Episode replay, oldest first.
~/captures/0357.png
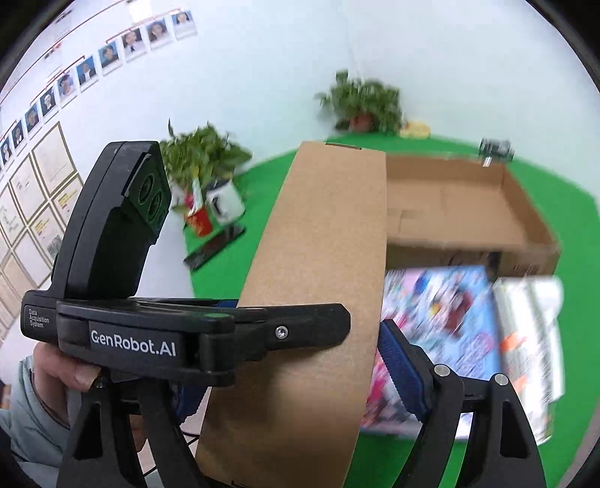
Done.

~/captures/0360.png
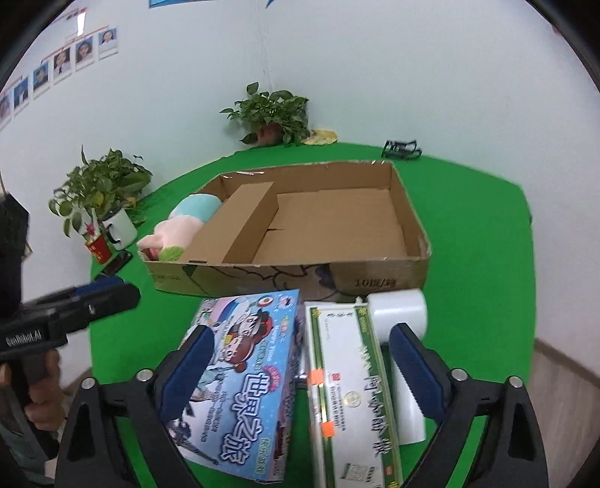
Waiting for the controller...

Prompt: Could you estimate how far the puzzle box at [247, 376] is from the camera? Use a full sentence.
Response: Seen from the camera, the puzzle box at [247, 376] lies at a depth of 0.167 meters.

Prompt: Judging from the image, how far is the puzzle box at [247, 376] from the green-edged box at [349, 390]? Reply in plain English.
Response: Straight-line distance, the puzzle box at [247, 376] to the green-edged box at [349, 390]: 0.082 meters.

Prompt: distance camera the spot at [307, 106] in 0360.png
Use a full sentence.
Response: The spot at [307, 106] in 0360.png lies at roughly 1.131 meters from the camera.

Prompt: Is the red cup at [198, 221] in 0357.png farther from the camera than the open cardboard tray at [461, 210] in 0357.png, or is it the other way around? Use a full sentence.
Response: Comparing the red cup at [198, 221] in 0357.png with the open cardboard tray at [461, 210] in 0357.png, the object at greater depth is the red cup.

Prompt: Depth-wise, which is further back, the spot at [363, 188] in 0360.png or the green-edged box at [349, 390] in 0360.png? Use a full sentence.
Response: Of the two, the spot at [363, 188] in 0360.png and the green-edged box at [349, 390] in 0360.png, the farther is the spot at [363, 188] in 0360.png.

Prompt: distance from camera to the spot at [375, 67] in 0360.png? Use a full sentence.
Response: The spot at [375, 67] in 0360.png is at a depth of 0.728 meters.

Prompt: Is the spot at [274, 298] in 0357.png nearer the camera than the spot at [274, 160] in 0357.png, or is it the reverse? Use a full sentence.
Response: Depth-wise, of the spot at [274, 298] in 0357.png and the spot at [274, 160] in 0357.png, the nearer is the spot at [274, 298] in 0357.png.

